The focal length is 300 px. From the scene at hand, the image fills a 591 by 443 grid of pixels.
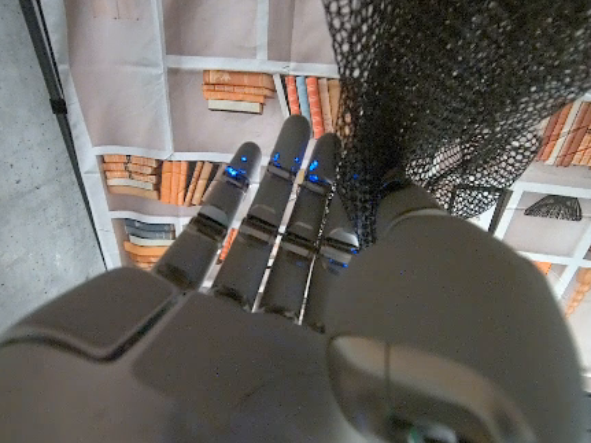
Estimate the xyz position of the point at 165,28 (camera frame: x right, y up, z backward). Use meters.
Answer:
(-0.220, 0.300, -0.533)

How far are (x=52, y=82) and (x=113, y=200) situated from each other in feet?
0.74

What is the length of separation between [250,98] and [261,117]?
36 mm

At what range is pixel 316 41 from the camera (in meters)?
0.53

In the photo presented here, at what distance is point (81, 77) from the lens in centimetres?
57.0

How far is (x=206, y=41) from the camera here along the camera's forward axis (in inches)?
21.15

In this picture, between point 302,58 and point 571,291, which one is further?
point 571,291

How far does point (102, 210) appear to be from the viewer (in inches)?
27.35

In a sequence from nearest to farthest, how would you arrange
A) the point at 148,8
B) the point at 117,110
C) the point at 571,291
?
1. the point at 148,8
2. the point at 117,110
3. the point at 571,291

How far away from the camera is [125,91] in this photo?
579 mm

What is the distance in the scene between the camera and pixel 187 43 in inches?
21.24

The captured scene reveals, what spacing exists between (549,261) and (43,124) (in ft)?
3.84

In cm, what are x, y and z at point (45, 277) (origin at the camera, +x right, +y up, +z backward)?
(-62.6, -13.2, -74.8)

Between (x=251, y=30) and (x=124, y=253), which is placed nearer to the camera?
(x=251, y=30)

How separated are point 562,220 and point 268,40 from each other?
0.66 metres

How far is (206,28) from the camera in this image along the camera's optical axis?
0.53 meters

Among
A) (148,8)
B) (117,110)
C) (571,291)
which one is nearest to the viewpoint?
(148,8)

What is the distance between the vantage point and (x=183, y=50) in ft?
1.78

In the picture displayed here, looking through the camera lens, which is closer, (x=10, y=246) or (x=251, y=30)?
(x=251, y=30)

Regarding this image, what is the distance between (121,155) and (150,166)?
61 mm

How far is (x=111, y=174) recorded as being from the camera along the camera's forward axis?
2.152ft

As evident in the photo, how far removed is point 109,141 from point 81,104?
0.07 metres

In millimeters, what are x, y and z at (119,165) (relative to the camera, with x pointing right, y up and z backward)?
(-370, 108, -645)
